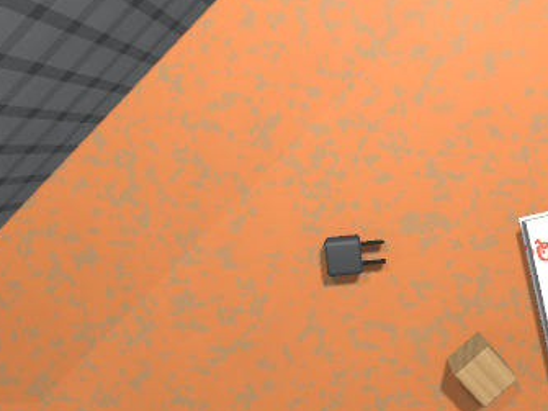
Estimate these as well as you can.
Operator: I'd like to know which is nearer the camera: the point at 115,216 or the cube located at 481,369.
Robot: the cube located at 481,369
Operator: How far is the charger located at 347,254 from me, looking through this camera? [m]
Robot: 0.321 m
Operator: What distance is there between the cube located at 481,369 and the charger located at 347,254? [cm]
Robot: 10.8 cm
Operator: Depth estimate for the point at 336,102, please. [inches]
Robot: 12.9 in
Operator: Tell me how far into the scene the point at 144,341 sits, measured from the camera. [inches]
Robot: 14.5 in
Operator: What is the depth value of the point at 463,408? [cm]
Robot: 33.8 cm
